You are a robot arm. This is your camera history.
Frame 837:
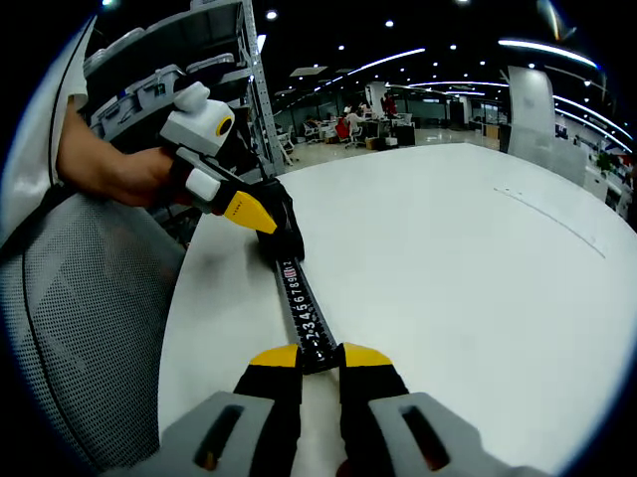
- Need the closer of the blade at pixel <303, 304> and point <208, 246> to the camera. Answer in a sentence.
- Between point <208, 246> and the blade at pixel <303, 304>, the nearer to the camera turns out to be the blade at pixel <303, 304>.
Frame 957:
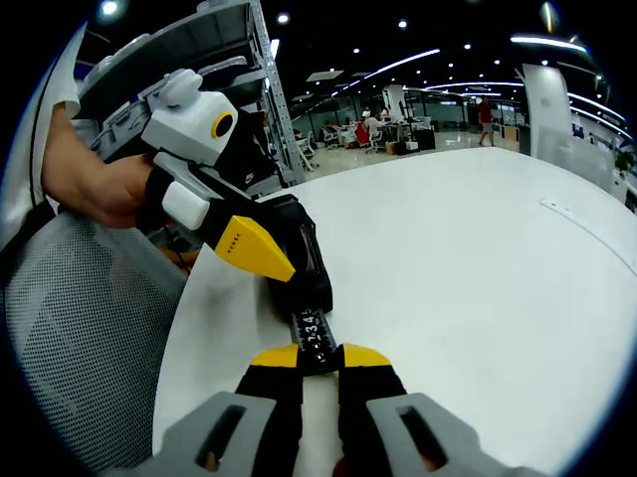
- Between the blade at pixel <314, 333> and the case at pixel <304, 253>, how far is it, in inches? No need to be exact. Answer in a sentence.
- The Euclidean distance from the case at pixel <304, 253> to the blade at pixel <314, 333> measures 2 in.
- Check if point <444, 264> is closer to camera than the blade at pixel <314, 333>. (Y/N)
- N
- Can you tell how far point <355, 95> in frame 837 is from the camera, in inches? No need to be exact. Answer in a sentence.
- The range from the camera to point <355, 95> in frame 837 is 201 in.
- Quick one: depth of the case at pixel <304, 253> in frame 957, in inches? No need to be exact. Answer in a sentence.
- Looking through the camera, the case at pixel <304, 253> in frame 957 is about 6 in away.
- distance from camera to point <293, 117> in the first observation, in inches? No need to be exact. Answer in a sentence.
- The estimated depth of point <293, 117> in the first observation from the camera is 211 in.
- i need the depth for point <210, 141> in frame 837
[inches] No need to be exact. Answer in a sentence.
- The camera sees point <210, 141> in frame 837 at a depth of 8 in.
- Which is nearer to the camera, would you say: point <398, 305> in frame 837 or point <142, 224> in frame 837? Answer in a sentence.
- Out of point <398, 305> in frame 837 and point <142, 224> in frame 837, closest to the camera is point <398, 305> in frame 837.
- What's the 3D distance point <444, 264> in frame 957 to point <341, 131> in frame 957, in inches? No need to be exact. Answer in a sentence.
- The distance of point <444, 264> in frame 957 from point <341, 131> in frame 957 is about 233 in.
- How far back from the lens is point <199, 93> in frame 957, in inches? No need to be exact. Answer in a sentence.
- The depth of point <199, 93> in frame 957 is 5 in.
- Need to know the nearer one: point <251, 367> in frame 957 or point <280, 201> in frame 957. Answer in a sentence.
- Between point <280, 201> in frame 957 and point <251, 367> in frame 957, the nearer to the camera turns out to be point <251, 367> in frame 957.
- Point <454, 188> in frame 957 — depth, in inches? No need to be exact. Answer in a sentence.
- Point <454, 188> in frame 957 is at a depth of 13 in.
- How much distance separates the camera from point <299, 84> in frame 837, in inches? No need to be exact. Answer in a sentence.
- From the lens, point <299, 84> in frame 837 is about 193 in away.
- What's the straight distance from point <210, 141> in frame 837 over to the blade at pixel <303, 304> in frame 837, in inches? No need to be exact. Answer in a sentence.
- The segment joining point <210, 141> in frame 837 and the blade at pixel <303, 304> in frame 837 has a length of 8 in.
